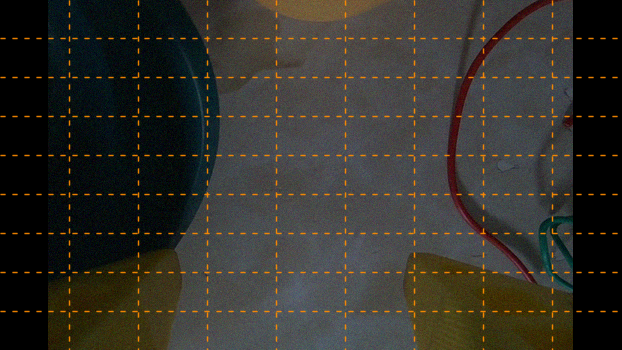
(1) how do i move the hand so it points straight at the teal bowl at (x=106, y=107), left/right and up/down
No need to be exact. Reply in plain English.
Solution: Shift 61 mm to the left and 34 mm up.
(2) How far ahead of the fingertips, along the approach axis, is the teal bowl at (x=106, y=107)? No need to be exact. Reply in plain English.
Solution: 36 mm from the fingertips.
